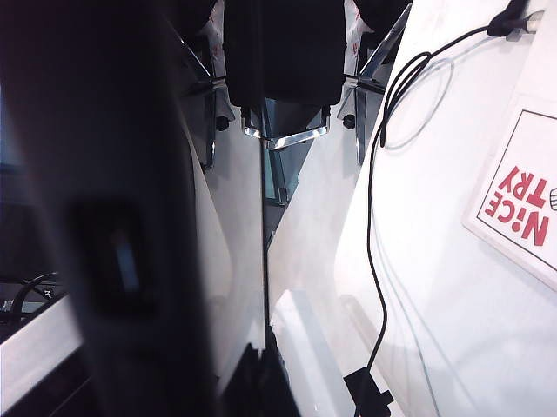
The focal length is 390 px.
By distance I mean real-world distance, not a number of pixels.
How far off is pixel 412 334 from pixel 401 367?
0.120 feet

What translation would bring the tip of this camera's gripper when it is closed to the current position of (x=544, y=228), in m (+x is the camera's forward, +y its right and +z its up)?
(0.134, 0.160, 0.025)

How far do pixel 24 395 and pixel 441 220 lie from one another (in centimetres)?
31.2

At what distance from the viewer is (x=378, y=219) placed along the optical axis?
0.444 metres

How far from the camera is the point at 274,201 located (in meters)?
3.014

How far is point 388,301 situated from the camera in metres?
0.407

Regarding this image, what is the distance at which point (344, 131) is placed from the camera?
2044mm

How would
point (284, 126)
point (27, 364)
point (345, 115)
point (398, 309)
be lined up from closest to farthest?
point (27, 364)
point (398, 309)
point (284, 126)
point (345, 115)

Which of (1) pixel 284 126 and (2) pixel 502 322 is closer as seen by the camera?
(2) pixel 502 322

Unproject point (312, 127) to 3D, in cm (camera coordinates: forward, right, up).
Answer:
(163.8, 11.8, 33.2)

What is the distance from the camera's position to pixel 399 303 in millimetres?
387

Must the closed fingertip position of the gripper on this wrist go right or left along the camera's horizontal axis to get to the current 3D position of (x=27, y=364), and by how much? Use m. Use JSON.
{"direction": "left", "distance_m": 0.078}

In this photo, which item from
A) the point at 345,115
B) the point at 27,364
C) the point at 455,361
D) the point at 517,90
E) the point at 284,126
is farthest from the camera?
the point at 345,115

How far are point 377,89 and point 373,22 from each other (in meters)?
0.344

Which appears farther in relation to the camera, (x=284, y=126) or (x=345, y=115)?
(x=345, y=115)

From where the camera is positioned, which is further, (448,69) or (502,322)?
(448,69)

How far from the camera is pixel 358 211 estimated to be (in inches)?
19.09

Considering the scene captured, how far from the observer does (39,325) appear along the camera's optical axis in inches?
5.54

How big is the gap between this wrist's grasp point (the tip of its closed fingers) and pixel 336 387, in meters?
0.325

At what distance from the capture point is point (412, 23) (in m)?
0.416

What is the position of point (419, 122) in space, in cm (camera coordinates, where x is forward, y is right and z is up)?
(38.9, 13.3, 8.4)

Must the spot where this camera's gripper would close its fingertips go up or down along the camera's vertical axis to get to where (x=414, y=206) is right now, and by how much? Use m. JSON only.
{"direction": "up", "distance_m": 0.038}

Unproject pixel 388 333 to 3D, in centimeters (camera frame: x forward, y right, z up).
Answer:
(40.1, 10.6, -12.8)

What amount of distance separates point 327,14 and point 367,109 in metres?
0.427

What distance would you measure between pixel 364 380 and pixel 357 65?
1.541 m

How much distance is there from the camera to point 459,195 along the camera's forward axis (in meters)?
0.325

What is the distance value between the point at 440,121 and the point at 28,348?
0.343 m
